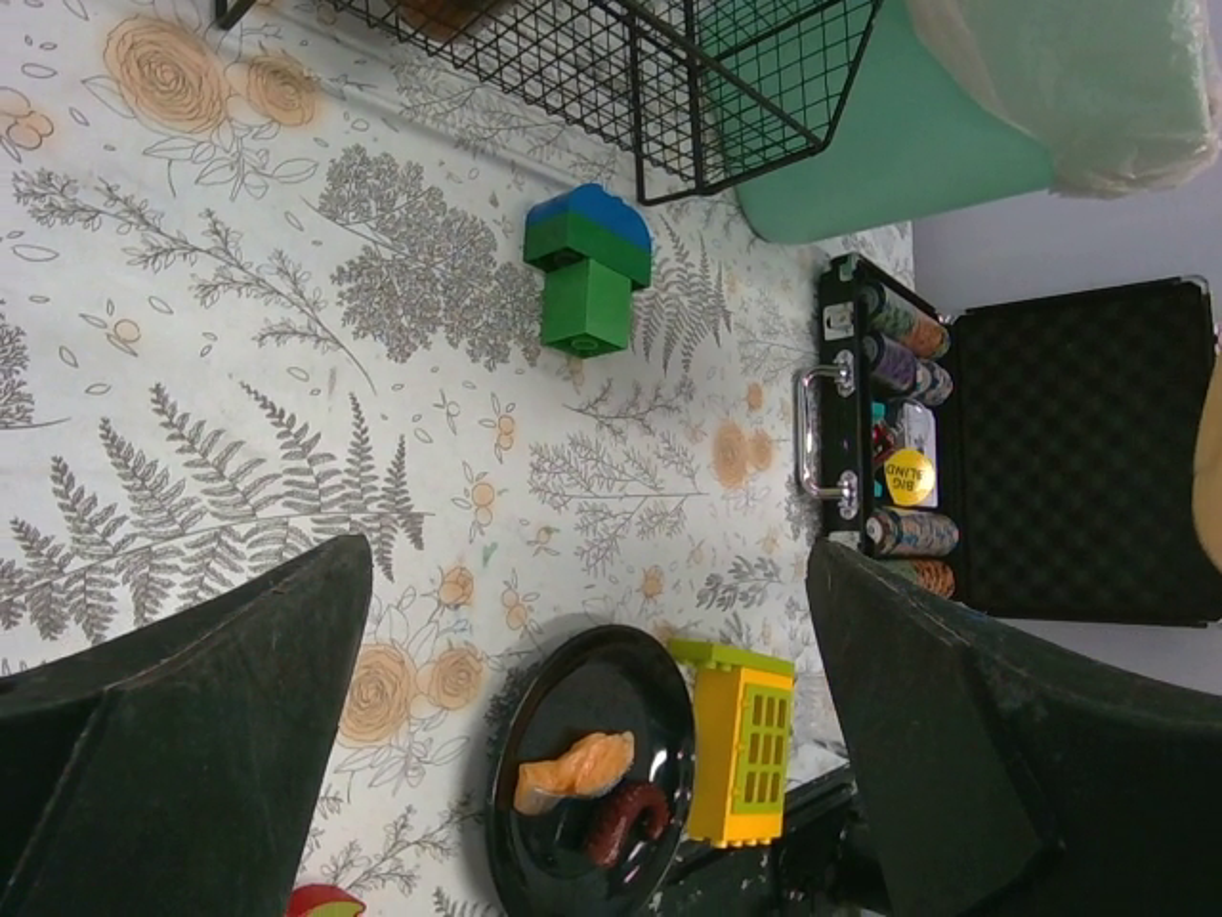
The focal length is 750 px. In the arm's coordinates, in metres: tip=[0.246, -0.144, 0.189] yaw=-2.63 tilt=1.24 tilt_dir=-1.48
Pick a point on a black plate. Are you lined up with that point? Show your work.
Black plate: pixel (613, 679)
Going straight down, the gripper lands at: (223, 569)
Gap right in the image: about 0.201 m
Gap up in the image: about -0.052 m
Image right, in the arm's axes = (cos(yaw), sin(yaw)) = (cos(-2.63), sin(-2.63)) = (-0.872, -0.490)
Image up, in the arm's axes = (-sin(yaw), cos(yaw)) = (0.490, -0.872)
Move = gap right * image right + gap up * image up = 0.201 * (-0.872, -0.490) + (-0.052) * (0.490, -0.872) = (-0.201, -0.053) m
Target = tip + move = (0.246, -0.144) + (-0.201, -0.053) = (0.045, -0.197) m
Length of the move = sqrt((-0.201)^2 + (-0.053)^2) = 0.208 m
Lined up (within 0.02 m)? 0.208 >= 0.02, so no
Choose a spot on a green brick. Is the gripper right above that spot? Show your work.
Green brick: pixel (587, 297)
Going straight down, the gripper lands at: (223, 569)
Gap right in the image: about 0.144 m
Gap up in the image: about 0.134 m
Image right, in the arm's axes = (cos(yaw), sin(yaw)) = (cos(-2.63), sin(-2.63)) = (-0.872, -0.490)
Image up, in the arm's axes = (-sin(yaw), cos(yaw)) = (0.490, -0.872)
Move = gap right * image right + gap up * image up = 0.144 * (-0.872, -0.490) + 0.134 * (0.490, -0.872) = (-0.060, -0.187) m
Target = tip + move = (0.246, -0.144) + (-0.060, -0.187) = (0.186, -0.331) m
Length of the move = sqrt((-0.060)^2 + (-0.187)^2) = 0.196 m
Lined up (within 0.02 m)? 0.196 >= 0.02, so no
